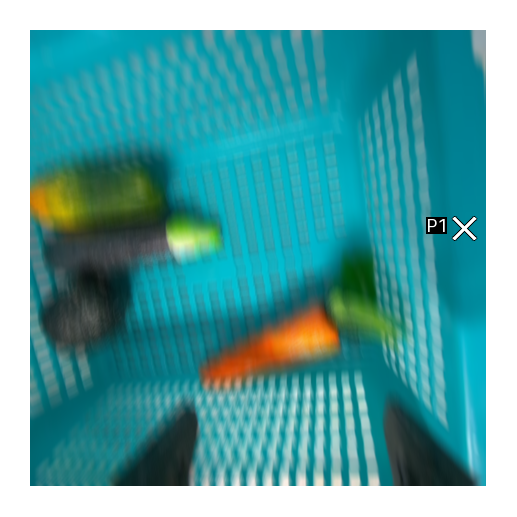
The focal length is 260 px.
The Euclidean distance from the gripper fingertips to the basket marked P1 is 10.0 cm.
